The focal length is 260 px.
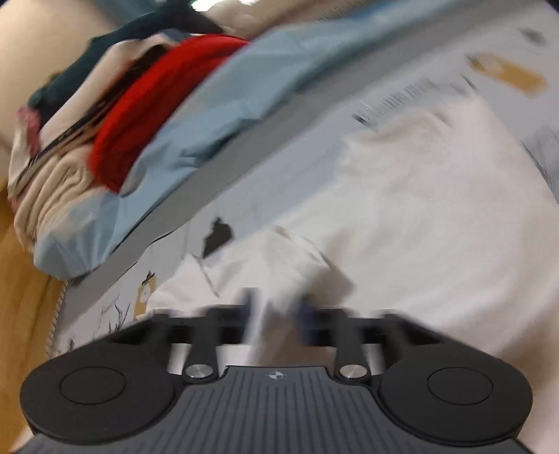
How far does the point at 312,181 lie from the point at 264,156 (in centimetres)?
13.3

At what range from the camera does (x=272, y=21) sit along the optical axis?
82.0cm

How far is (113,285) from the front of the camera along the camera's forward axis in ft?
1.636

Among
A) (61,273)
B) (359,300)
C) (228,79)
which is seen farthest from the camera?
(61,273)

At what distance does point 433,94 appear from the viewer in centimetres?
24.0

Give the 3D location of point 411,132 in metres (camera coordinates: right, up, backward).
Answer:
(0.141, 0.104, -0.232)

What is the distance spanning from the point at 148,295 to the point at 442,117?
0.462m

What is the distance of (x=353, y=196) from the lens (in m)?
0.238

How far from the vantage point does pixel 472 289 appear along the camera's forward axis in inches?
5.05

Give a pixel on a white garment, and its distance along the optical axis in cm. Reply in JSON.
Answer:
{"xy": [419, 210], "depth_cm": 18.5}

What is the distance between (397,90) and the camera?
284 millimetres

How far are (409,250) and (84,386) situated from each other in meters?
0.195

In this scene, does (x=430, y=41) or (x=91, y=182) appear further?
(x=91, y=182)

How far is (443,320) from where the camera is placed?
0.426 ft

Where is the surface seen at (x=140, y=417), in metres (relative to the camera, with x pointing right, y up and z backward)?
(-0.027, -0.037, -0.038)

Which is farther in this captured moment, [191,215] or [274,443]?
[191,215]

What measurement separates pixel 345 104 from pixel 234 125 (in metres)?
0.249

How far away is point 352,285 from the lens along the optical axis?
0.186 m
